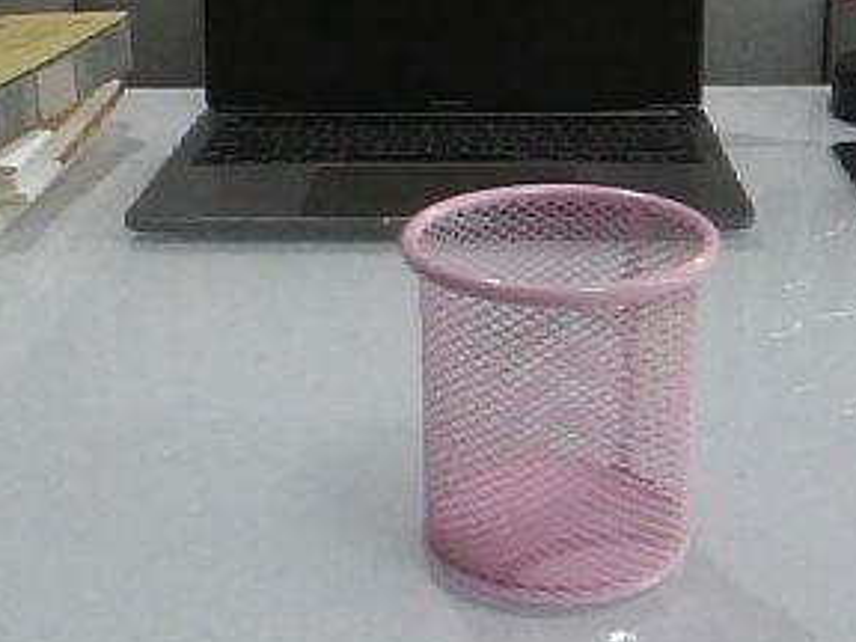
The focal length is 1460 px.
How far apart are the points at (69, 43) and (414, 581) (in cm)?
48.5
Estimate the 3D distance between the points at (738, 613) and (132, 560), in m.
0.18
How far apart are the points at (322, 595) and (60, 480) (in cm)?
11.6
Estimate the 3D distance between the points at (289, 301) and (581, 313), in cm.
27.0
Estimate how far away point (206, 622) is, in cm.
40.9
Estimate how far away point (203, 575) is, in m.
0.43
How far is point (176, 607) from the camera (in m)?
0.41
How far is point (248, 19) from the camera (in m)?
0.87
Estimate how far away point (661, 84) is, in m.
0.88
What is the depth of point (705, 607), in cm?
41.5
